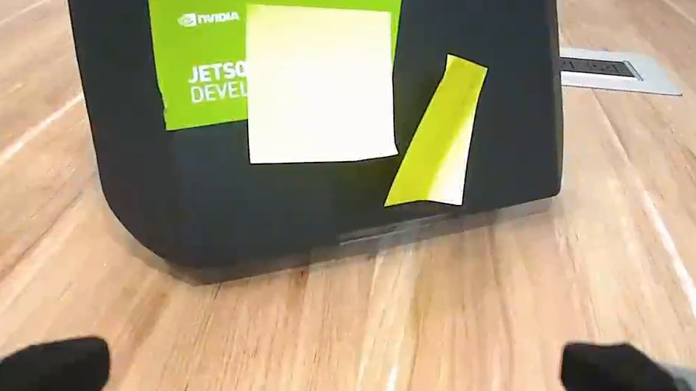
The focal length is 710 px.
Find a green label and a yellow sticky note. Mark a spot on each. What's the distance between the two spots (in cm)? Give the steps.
Green label: at (196, 22), depth ≈ 32.5 cm
Yellow sticky note: at (319, 67), depth ≈ 34.7 cm
Difference in the image plane ≈ 5.9 cm
Depth difference = 34.7 - 32.5 = 2.2 cm
Distance = sqrt(difference in the image plane^2 + depth difference^2) = sqrt(5.9^2 + 2.2^2) = 6.3 cm
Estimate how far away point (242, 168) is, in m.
0.340
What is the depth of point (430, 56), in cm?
37.1
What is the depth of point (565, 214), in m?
0.426
